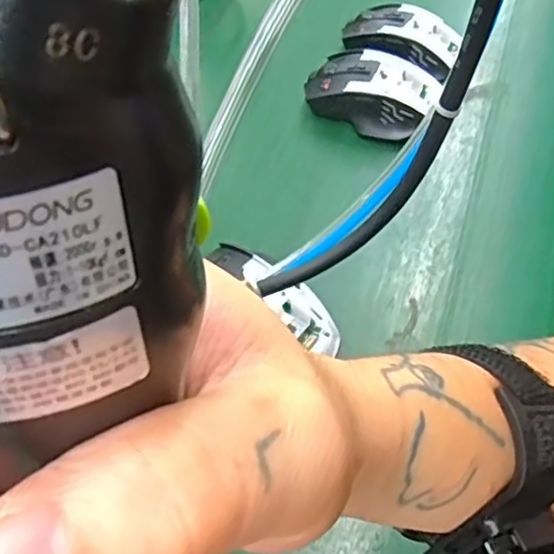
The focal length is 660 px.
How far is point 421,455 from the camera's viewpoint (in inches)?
7.32

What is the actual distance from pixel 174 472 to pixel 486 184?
44.1cm

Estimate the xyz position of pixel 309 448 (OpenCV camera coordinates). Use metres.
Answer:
(0.005, 0.028, 0.110)

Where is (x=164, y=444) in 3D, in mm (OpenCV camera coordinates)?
(-15, 23, 94)

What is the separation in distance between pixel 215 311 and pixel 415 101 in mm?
409

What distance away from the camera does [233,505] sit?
0.095 m

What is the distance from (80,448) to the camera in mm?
96

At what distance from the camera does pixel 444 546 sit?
0.738 ft

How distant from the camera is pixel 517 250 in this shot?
453 millimetres

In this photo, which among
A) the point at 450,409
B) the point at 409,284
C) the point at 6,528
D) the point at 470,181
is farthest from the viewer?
the point at 470,181

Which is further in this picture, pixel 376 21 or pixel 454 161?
pixel 376 21

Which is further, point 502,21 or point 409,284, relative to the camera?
point 502,21

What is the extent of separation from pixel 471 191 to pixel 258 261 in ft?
0.580

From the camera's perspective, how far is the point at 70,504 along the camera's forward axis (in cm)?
9.0

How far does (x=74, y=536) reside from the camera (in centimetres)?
8.8

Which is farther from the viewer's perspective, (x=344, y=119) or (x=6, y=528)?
(x=344, y=119)

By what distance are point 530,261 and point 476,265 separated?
0.039 metres

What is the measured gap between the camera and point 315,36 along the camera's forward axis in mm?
622

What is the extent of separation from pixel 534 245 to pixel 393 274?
103 millimetres

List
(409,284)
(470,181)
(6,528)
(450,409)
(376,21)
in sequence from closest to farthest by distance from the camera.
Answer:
(6,528) → (450,409) → (409,284) → (470,181) → (376,21)

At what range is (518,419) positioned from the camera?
0.208m

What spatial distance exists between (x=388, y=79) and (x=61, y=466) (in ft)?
1.520

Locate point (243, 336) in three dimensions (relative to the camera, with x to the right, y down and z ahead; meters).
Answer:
(-0.006, 0.012, 0.133)
